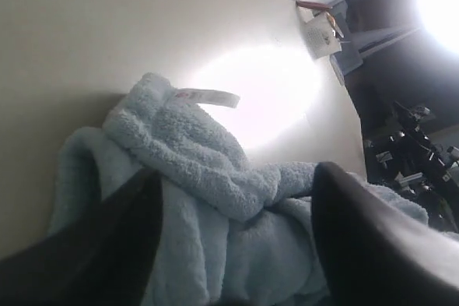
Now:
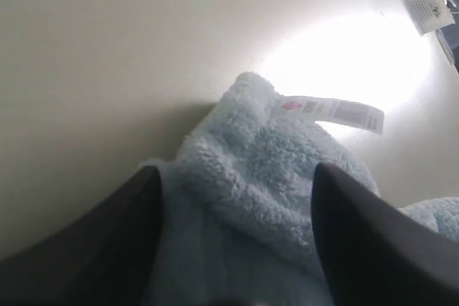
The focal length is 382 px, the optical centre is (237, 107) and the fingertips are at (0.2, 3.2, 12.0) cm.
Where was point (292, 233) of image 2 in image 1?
[181, 166]
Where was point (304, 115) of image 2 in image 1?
[190, 100]
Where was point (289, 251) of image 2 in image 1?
[179, 176]
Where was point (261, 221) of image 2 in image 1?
[162, 158]
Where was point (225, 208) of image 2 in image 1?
[140, 150]
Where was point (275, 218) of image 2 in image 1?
[171, 157]
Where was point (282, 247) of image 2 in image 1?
[175, 174]
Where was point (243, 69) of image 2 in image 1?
[148, 71]
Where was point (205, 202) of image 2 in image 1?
[127, 147]
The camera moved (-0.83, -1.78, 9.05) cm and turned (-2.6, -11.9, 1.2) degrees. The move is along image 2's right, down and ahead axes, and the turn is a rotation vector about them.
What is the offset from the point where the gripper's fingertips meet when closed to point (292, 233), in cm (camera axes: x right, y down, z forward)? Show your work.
In image 1: (181, 166)
Lens distortion: small
Corrected for the turn = (181, 166) rotated by (2.6, 11.9, -1.2) degrees = (262, 148)
Disparity in y = 148 − 233 = -85 px
Pixels from centre = 148 − 107 = 41 px
Depth = (focal length × move down − pixels from centre × move ahead) ÷ disparity = (382 × (-1.78) − 41 × 9.05) ÷ (-85) = (-679.96 − 371.05) ÷ (-85) = -1051.01 ÷ (-85) = 12.4 cm
Right of the camera = (x − centre x) × depth ÷ focal length = (292 − 237) × 12.4 ÷ 382 = 1.8 cm
Down from the camera = (y − centre y) × depth ÷ focal length = (233 − 107) × 12.4 ÷ 382 = 4.1 cm
From the fingertips = (right, down, depth) − fingertips = (1.8, 4.1, 12.4) − (0.2, 3.2, 12.0) = (1.6, 0.9, 0.4) cm
Between the fingers? yes
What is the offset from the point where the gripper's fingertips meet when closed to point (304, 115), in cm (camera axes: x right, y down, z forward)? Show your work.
In image 1: (190, 100)
Lens distortion: small
Corrected for the turn = (190, 100) rotated by (2.6, 11.9, -1.2) degrees = (269, 83)
Disparity in x = 269 − 304 = -35 px
Pixels from centre = 269 − 237 = 32 px
Depth = (focal length × move right − pixels from centre × move ahead) ÷ disparity = (382 × (-0.83) − 32 × 9.05) ÷ (-35) = (-317.06 − 289.6) ÷ (-35) = -606.66 ÷ (-35) = 17.3 cm
Right of the camera = (x − centre x) × depth ÷ focal length = (304 − 237) × 17.3 ÷ 382 = 3.0 cm
Down from the camera = (y − centre y) × depth ÷ focal length = (115 − 107) × 17.3 ÷ 382 = 0.4 cm
From the fingertips = (right, down, depth) − fingertips = (3.0, 0.4, 17.3) − (0.2, 3.2, 12.0) = (2.8, -2.8, 5.3) cm
Between the fingers? no
